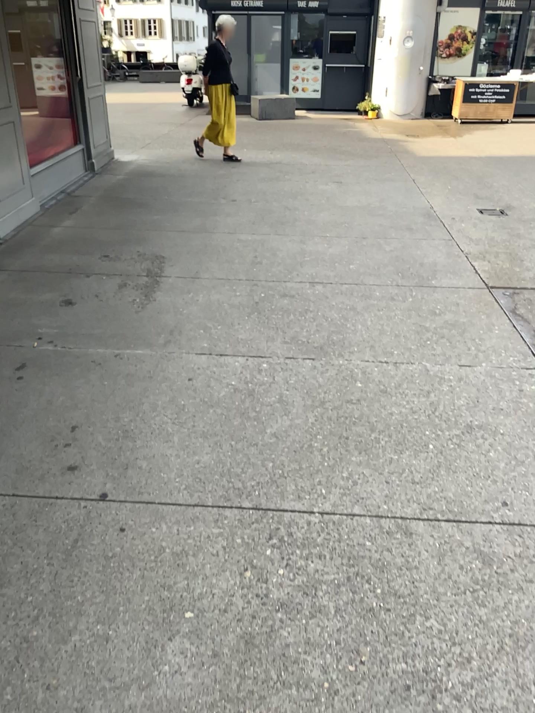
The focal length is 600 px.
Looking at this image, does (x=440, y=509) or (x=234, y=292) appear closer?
(x=440, y=509)

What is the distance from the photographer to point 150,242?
4727mm

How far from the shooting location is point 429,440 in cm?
242

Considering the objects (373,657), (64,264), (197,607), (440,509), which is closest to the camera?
(373,657)

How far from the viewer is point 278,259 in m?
4.41

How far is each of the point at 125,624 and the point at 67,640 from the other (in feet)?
0.51

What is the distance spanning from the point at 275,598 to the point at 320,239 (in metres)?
3.55

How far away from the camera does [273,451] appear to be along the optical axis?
235 centimetres

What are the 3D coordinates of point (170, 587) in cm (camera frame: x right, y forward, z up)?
(-28, 175, -70)

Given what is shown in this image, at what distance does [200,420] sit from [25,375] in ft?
3.09

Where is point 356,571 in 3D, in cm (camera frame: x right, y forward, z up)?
(27, 181, -67)

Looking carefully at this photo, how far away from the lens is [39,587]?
1.74 meters

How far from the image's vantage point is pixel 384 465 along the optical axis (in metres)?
2.28

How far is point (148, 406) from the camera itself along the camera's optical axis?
261 cm

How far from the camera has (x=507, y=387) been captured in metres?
2.81

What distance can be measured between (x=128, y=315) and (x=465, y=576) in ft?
7.76

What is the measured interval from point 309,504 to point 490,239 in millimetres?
3456

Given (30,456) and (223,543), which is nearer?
(223,543)

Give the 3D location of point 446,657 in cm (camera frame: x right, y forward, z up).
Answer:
(47, 156, -81)

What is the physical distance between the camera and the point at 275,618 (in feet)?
5.44

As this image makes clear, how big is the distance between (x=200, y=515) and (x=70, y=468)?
57cm

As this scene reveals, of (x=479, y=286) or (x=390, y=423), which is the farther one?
(x=479, y=286)

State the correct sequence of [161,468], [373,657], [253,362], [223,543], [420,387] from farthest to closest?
[253,362] > [420,387] > [161,468] > [223,543] > [373,657]
